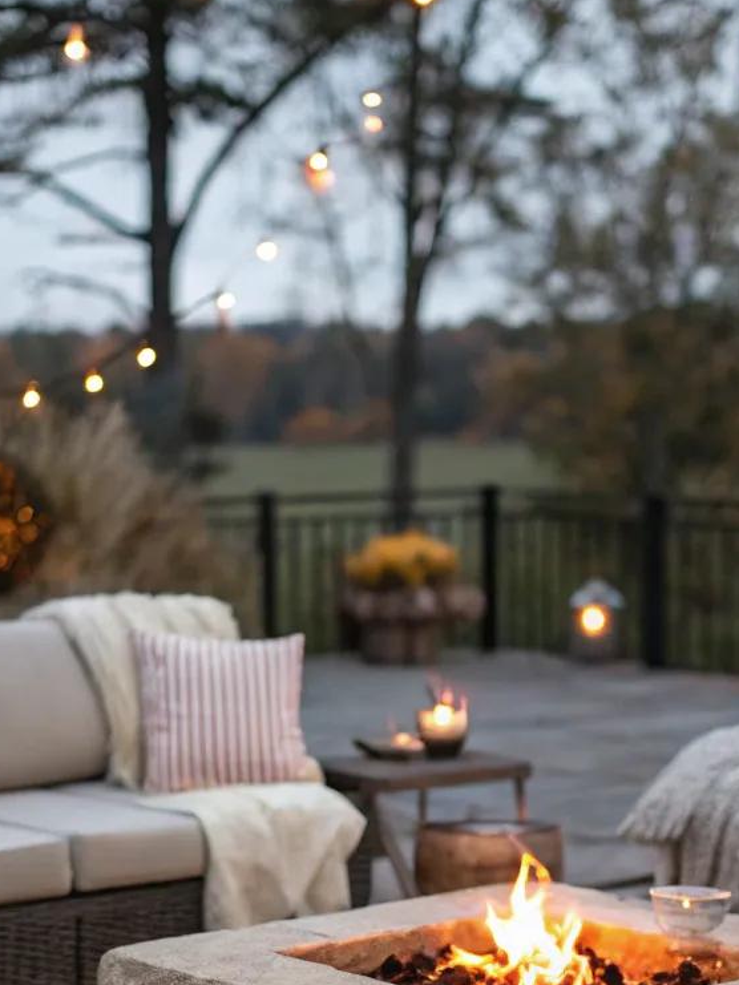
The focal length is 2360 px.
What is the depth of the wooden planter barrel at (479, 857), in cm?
537.9
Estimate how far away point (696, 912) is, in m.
3.977
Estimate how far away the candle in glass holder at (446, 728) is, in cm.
593.0
